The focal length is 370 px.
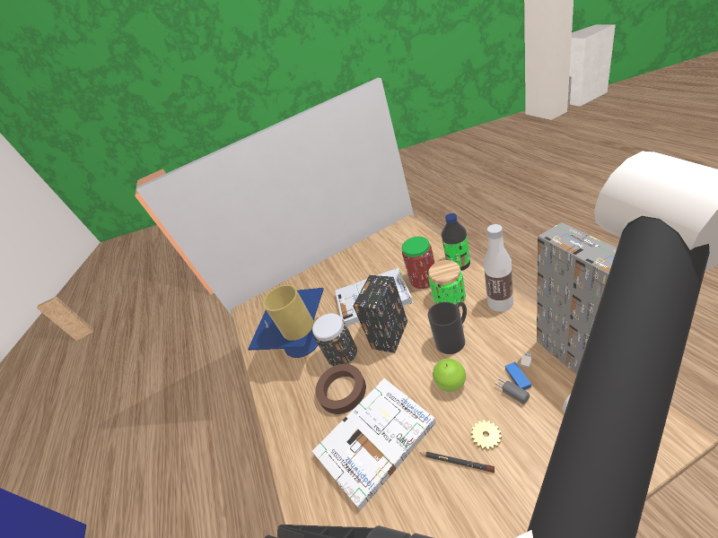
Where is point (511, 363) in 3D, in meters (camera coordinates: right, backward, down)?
(0.321, -0.789, 0.200)

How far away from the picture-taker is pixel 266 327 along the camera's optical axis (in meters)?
0.954

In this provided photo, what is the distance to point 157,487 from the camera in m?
1.580

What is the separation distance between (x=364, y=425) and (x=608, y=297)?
574 millimetres

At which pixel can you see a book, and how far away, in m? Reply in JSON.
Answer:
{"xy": [373, 441], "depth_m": 0.742}

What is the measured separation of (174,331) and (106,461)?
0.786 meters

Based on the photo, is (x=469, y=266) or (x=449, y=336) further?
(x=469, y=266)

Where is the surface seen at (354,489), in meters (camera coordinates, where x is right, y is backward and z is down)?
(-0.009, -0.686, 0.404)

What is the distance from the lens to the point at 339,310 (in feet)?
3.433

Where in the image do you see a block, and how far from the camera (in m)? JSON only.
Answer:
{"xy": [518, 376], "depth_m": 0.764}

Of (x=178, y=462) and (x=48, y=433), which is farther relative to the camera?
(x=48, y=433)

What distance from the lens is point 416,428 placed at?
73.7cm

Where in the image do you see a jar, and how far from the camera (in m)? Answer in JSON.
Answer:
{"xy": [447, 282], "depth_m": 0.907}

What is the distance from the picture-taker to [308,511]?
2.296 feet

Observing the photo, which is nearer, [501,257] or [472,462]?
[472,462]

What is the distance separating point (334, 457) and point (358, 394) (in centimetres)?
13.7

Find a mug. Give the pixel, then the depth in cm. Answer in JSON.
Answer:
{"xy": [450, 333], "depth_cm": 81.6}

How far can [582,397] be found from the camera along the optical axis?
0.302m

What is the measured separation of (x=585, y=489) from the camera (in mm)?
272

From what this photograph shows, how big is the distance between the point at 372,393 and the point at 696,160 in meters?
2.471

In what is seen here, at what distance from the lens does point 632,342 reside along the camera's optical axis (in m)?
0.294
